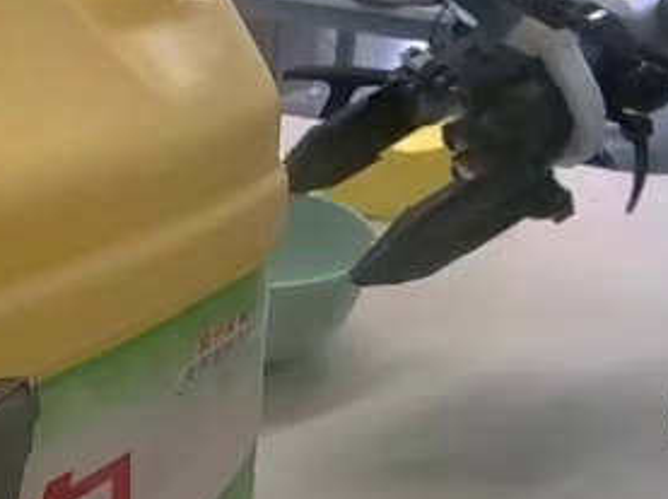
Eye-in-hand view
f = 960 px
Q: Depth of the spot at pixel (483, 464) from the viewer? [mm] No need to be exact.
A: ~367 millimeters
Q: Is the spot at pixel (100, 389) nearer to the point the photo was taken from than the spot at pixel (432, 239)?
A: Yep
Q: Does the spot at pixel (456, 254) appear closer to the camera than the spot at pixel (39, 75) in this picture?
A: Nope
Q: i need the depth for the spot at pixel (133, 95)
[mm] No need to be exact.
A: ~129 millimeters
Q: Judging from the image, how far is the spot at pixel (39, 75) from the spot at pixel (456, 254)? [mm] No need to be exact.
A: ~263 millimeters
Q: Not the pixel distance, the real one: how far is the spot at pixel (100, 389) from the spot at pixel (432, 239)? [mm] No need to be exact.
A: ~246 millimeters
